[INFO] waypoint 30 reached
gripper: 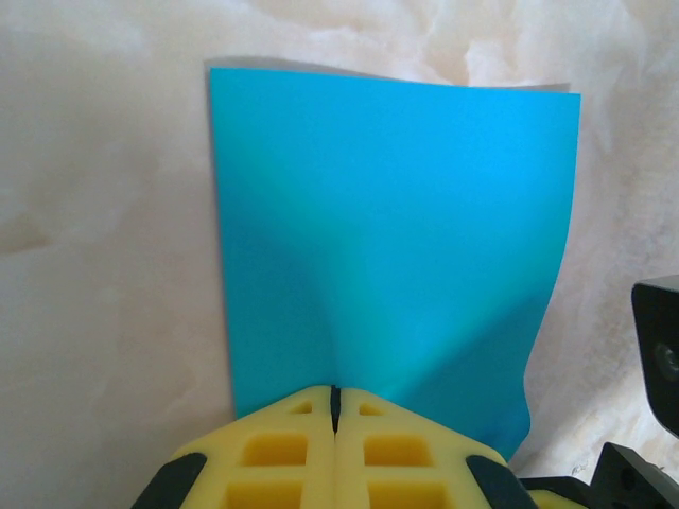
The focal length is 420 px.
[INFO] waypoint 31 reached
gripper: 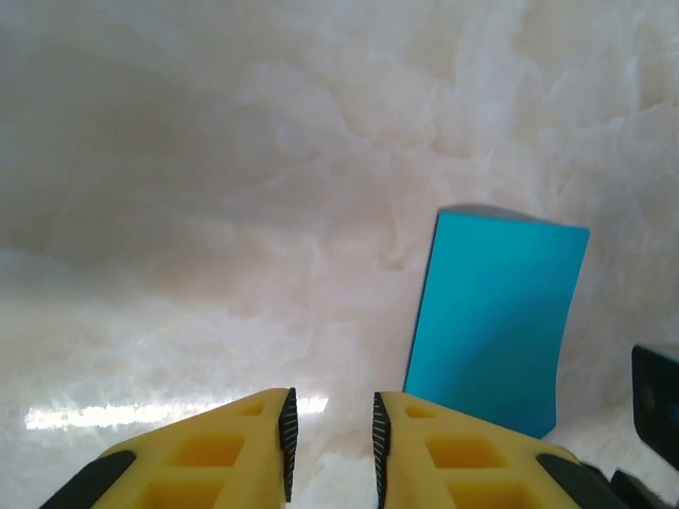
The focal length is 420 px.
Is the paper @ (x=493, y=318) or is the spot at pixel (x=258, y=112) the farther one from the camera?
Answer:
the paper @ (x=493, y=318)
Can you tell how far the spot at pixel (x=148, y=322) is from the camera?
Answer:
11.7 cm
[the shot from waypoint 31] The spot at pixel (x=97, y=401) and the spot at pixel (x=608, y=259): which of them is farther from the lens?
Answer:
the spot at pixel (x=608, y=259)
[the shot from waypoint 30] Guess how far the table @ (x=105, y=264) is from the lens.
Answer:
6.4 cm
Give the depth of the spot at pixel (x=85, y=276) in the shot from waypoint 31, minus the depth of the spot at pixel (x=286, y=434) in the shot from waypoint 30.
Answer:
3.6 cm
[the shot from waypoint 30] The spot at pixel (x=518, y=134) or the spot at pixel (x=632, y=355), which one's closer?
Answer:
the spot at pixel (x=518, y=134)
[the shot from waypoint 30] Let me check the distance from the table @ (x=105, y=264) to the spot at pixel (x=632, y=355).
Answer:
21.5 cm
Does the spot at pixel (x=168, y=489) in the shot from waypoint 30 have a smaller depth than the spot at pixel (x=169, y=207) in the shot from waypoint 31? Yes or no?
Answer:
yes
